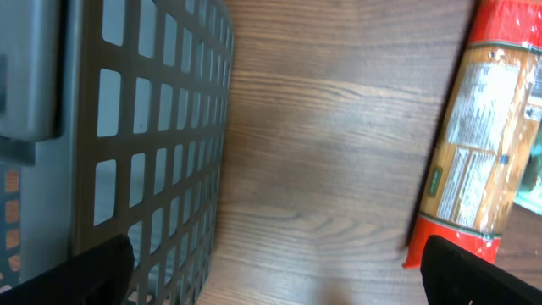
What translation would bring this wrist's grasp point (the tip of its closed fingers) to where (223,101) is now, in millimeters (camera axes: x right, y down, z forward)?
(-53, -91, 209)

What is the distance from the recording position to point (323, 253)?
1.126 feet

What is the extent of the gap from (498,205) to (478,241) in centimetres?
4.1

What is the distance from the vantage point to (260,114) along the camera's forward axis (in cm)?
33.6

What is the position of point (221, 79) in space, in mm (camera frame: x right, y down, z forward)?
(-52, -77, 285)

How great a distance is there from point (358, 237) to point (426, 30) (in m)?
0.246

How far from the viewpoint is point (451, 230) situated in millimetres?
275

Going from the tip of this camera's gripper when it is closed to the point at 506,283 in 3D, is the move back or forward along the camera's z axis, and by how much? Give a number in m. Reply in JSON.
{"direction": "back", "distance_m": 0.033}

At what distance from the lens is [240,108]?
1.112ft

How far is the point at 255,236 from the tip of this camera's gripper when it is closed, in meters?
0.271

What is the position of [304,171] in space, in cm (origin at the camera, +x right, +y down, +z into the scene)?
(4.0, 2.2, 33.5)

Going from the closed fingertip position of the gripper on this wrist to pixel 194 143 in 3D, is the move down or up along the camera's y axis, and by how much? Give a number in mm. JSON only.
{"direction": "up", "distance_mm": 42}

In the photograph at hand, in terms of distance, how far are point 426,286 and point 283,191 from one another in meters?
0.258

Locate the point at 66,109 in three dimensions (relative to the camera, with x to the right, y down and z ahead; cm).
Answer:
(-6.9, -1.5, 9.2)

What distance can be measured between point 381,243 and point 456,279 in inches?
11.21

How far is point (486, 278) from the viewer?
6.5 cm

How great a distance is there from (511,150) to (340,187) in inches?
6.62

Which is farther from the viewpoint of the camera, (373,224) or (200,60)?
(373,224)

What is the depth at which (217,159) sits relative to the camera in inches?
12.16

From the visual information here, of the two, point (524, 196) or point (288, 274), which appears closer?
point (524, 196)

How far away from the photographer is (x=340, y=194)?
1.086 feet

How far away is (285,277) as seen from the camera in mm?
355

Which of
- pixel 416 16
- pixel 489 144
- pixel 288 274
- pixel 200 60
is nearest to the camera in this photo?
pixel 200 60

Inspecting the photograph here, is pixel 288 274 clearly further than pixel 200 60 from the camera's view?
Yes

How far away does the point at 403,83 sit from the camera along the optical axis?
30.5 centimetres

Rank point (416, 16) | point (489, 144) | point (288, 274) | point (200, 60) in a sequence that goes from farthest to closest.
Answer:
point (288, 274), point (416, 16), point (489, 144), point (200, 60)

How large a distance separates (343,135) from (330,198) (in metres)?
0.078
